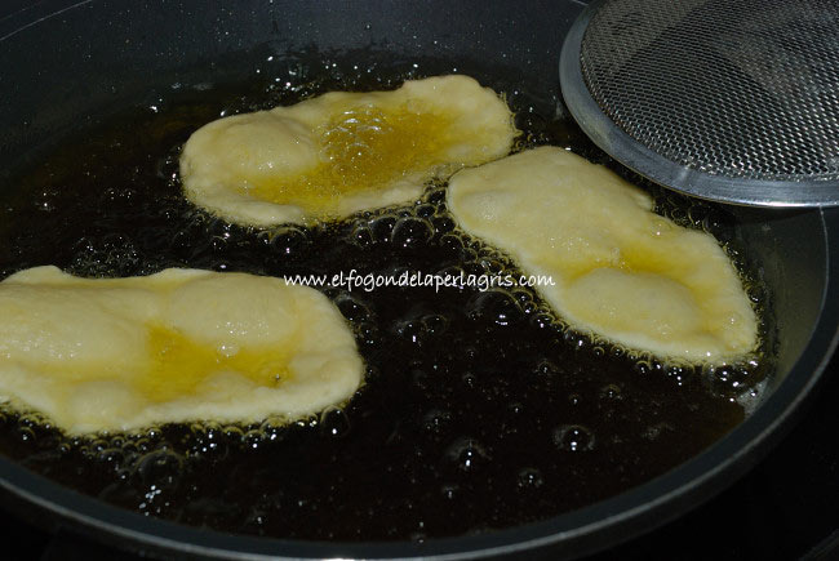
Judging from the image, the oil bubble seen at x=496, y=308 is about 1.7cm long.
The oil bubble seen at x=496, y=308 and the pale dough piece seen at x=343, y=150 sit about 8.8cm from each other.
